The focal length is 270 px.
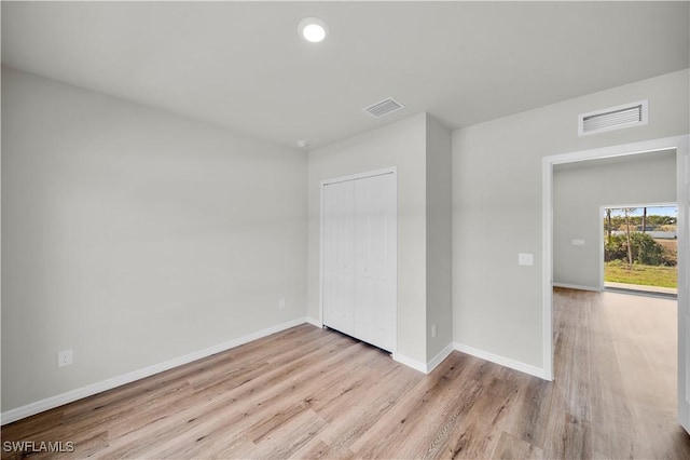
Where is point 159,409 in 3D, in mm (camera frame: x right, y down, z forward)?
(-1506, 1454, 2150)

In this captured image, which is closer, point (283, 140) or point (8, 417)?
point (8, 417)

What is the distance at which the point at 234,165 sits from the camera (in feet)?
10.7

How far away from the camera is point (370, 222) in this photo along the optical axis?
3.29m

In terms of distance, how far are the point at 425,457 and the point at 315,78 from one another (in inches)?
111

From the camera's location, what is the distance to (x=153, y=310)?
2.65m

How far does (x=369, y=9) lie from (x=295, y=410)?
281 cm

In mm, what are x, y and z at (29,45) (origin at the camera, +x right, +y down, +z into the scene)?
(-2095, -1221, 1764)

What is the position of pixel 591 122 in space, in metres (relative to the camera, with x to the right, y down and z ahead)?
(2.19, -0.96, 2.37)

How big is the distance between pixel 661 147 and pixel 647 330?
10.2 ft

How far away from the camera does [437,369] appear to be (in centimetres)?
276

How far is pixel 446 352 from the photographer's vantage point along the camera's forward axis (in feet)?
10.00

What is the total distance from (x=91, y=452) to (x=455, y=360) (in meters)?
3.13

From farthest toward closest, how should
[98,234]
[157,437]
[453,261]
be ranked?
[453,261] > [98,234] > [157,437]

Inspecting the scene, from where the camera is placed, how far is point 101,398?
2.27 metres

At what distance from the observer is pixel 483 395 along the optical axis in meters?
2.32

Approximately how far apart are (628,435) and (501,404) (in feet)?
2.48

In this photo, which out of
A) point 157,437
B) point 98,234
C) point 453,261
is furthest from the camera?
point 453,261

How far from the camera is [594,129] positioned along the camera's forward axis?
2346 millimetres

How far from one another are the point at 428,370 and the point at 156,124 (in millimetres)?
3716

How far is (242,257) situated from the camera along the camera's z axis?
3.32 m

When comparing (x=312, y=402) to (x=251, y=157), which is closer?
(x=312, y=402)

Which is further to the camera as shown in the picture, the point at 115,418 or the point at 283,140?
the point at 283,140
